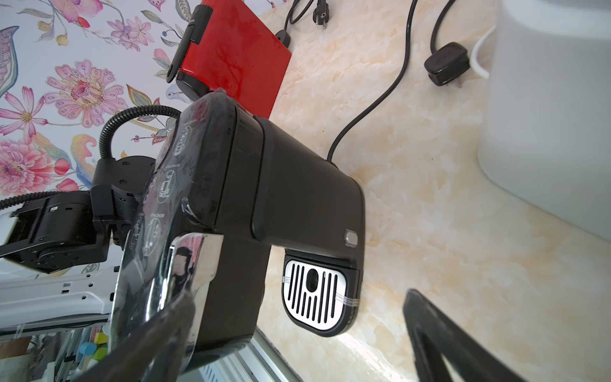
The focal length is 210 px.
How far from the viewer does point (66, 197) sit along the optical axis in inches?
9.42

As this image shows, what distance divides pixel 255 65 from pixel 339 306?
1.506ft

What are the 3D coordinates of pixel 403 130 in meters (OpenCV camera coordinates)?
(0.149, -0.069, 0.301)

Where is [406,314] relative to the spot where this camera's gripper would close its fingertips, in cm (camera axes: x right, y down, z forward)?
(4.8, 0.5, 0.1)

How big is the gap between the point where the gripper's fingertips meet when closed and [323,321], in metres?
0.21

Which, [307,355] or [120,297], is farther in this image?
[307,355]

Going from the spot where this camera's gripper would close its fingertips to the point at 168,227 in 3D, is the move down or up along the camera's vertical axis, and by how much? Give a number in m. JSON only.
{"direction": "up", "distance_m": 0.026}

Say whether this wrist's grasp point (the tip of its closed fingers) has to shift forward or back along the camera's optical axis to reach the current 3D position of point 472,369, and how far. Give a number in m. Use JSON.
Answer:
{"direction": "back", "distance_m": 0.033}

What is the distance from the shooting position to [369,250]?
286 millimetres

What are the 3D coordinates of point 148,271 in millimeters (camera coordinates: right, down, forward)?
(-92, 50, 131)

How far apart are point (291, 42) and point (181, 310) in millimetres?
600

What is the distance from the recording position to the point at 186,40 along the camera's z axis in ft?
1.31

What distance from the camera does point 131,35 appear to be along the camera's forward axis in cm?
59.4

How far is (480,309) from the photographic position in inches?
8.17

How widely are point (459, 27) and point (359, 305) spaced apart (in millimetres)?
377

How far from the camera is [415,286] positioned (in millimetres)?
244

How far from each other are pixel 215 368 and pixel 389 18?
26.07 inches

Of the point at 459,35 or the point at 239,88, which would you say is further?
the point at 239,88

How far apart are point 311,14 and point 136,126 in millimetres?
580

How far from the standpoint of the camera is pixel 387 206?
288 mm

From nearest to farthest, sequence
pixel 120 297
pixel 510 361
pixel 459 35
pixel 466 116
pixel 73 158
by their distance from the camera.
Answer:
pixel 120 297
pixel 510 361
pixel 466 116
pixel 459 35
pixel 73 158

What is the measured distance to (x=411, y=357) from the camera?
9.00 inches

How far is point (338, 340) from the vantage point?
0.28 meters

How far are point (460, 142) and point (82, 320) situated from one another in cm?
61.1

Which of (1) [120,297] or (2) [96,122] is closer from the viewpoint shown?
(1) [120,297]

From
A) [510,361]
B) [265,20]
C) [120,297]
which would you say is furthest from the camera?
[265,20]

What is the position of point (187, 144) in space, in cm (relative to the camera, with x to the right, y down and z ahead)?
(-7.6, -2.5, 14.7)
